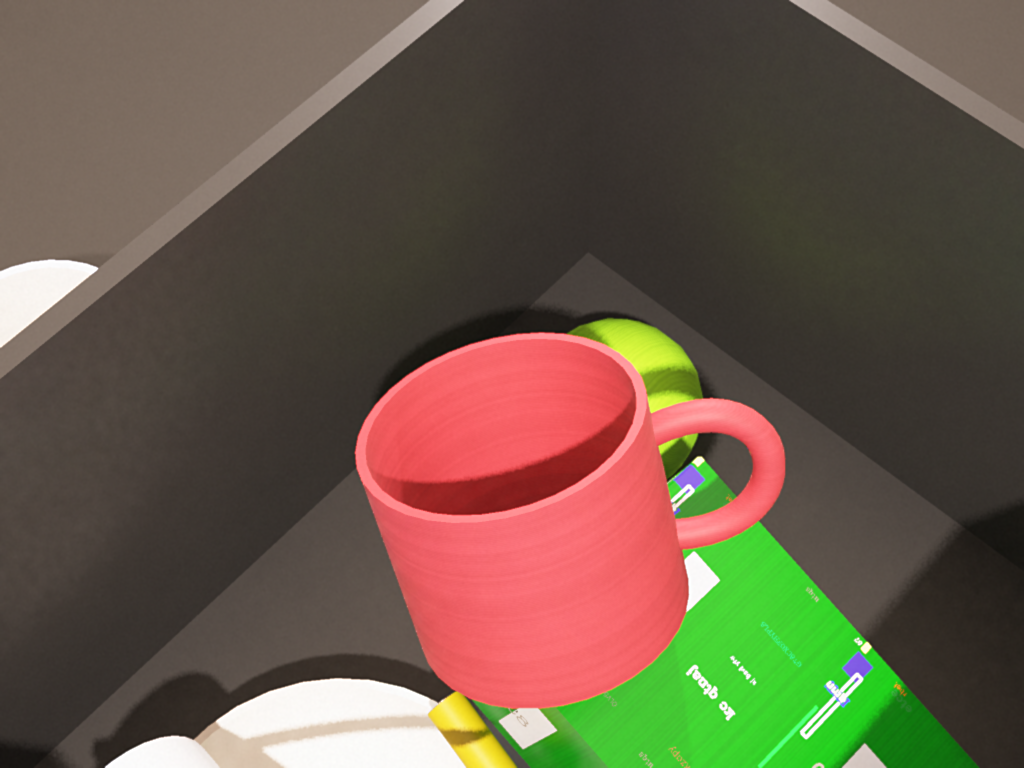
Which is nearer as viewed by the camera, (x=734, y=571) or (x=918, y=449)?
(x=734, y=571)

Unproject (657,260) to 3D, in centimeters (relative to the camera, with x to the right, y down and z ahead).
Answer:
(6.1, -5.2, 73.7)

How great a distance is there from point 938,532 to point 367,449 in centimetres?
28.3

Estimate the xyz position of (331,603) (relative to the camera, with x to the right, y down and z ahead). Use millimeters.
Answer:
(-71, 87, 692)

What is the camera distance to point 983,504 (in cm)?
68.4

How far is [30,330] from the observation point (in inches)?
19.74

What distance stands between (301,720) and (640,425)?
208 mm

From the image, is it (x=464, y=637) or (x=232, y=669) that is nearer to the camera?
(x=464, y=637)

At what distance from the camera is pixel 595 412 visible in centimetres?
55.8

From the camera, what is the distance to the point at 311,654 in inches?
26.83

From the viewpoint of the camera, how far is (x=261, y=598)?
0.694 metres

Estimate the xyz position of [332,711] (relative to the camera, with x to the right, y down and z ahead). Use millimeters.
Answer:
(-65, 119, 637)

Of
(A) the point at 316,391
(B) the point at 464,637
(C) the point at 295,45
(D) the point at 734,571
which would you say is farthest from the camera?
(C) the point at 295,45

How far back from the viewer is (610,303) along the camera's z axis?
2.502 feet

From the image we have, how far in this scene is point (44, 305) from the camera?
67.7cm

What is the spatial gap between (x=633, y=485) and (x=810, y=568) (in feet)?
0.716

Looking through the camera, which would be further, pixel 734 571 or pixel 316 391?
pixel 316 391

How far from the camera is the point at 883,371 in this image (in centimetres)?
67.0

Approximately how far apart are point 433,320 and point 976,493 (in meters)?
0.223

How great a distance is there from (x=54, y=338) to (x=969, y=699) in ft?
1.227

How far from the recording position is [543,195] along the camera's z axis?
703 mm

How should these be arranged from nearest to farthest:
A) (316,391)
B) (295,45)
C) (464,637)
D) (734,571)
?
(464,637)
(734,571)
(316,391)
(295,45)

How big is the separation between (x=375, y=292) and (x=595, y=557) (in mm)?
179
